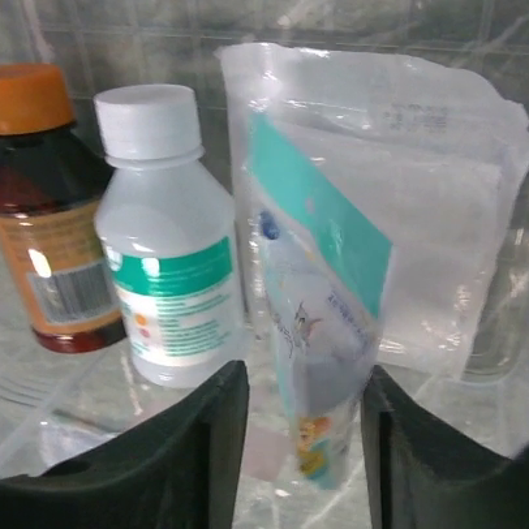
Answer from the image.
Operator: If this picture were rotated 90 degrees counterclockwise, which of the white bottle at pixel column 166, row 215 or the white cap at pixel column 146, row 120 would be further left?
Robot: The white cap.
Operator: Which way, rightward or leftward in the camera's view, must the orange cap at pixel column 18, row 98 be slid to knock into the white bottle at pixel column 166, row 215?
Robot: Rightward.
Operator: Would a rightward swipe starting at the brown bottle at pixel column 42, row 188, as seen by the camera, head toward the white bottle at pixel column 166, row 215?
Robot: Yes.
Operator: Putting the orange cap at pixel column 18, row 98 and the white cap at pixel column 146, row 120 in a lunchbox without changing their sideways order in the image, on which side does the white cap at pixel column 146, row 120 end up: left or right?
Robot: Right.
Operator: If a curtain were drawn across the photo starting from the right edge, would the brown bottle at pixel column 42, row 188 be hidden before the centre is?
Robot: No.
